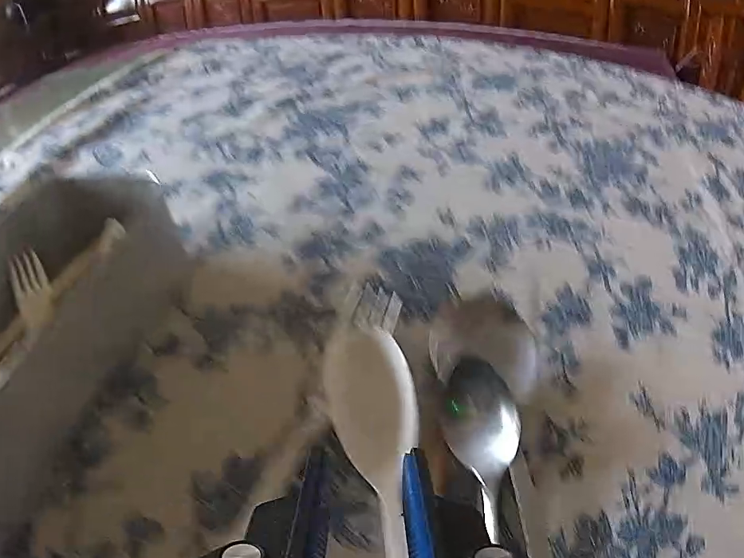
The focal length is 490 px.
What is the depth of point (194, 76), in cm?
51.7
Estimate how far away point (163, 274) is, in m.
0.24
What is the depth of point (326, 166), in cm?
32.5
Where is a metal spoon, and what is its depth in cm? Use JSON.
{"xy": [478, 415], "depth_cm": 17.1}
